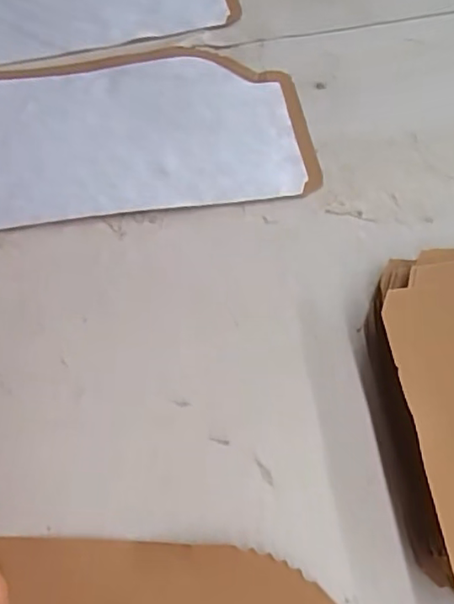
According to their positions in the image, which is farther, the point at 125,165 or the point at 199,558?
the point at 125,165

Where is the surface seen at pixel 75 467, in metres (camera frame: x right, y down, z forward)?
(-0.072, 0.078, 0.282)

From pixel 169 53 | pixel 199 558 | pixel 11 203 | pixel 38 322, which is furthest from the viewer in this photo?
pixel 169 53

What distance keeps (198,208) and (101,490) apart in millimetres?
162

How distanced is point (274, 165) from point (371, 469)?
0.183m

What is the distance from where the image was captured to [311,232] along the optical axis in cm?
33.5

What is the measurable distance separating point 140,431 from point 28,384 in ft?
0.212

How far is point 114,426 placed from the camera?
0.948 ft

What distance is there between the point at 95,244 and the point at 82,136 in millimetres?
85

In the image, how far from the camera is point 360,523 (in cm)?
26.4

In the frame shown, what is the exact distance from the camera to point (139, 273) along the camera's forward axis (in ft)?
1.069

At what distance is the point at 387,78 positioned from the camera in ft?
1.264

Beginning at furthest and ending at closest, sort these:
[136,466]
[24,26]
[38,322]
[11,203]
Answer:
1. [24,26]
2. [11,203]
3. [38,322]
4. [136,466]

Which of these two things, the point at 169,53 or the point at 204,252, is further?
the point at 169,53

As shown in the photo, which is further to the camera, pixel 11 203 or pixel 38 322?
pixel 11 203

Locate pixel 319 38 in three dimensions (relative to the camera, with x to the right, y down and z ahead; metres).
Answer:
(0.066, -0.188, 0.409)

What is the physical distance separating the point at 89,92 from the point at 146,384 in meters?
0.215

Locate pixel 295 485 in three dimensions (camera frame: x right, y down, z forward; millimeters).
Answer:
(31, 84, 274)

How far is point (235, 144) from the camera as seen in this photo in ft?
1.190

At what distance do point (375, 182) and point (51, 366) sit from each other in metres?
0.212

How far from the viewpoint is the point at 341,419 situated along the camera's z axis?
0.290 meters

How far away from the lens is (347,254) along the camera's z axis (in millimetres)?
326

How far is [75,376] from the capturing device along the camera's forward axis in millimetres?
301
